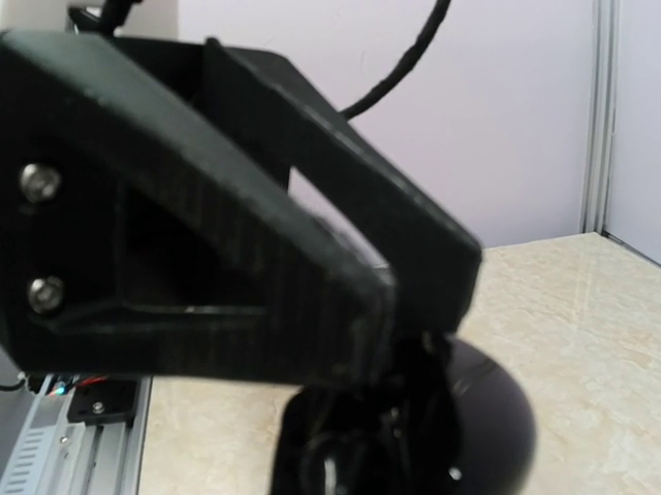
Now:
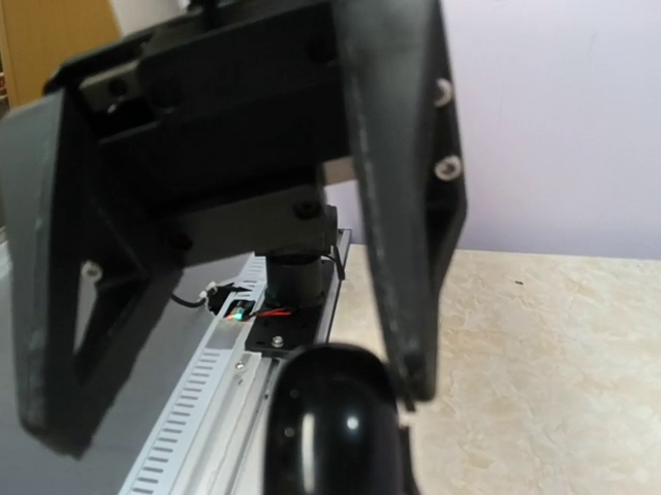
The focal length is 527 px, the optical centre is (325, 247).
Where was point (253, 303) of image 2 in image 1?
[73, 375]
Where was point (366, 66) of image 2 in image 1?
moved
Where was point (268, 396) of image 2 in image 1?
[96, 463]
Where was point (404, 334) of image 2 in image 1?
moved
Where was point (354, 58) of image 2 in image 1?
moved
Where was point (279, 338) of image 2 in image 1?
[99, 404]
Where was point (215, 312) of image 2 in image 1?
[36, 392]
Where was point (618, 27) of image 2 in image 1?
[384, 43]
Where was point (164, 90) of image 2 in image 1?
moved
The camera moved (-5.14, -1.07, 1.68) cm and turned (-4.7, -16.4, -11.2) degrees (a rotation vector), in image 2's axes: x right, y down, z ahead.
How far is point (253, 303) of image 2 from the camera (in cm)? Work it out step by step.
Same point in image 1: (73, 375)
Lens distortion: too large to triangulate
Estimated depth ≈ 61.1 cm
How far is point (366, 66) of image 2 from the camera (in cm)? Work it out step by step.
Same point in image 1: it moved, so can't triangulate
Estimated depth ≈ 9.4 cm
